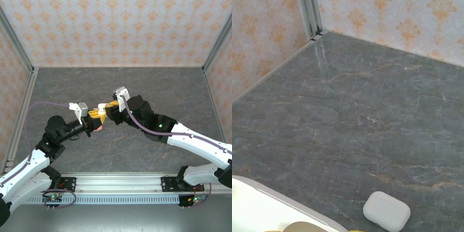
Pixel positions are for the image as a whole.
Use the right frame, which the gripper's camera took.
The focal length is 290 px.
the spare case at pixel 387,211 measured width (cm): 6
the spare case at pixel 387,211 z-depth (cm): 39
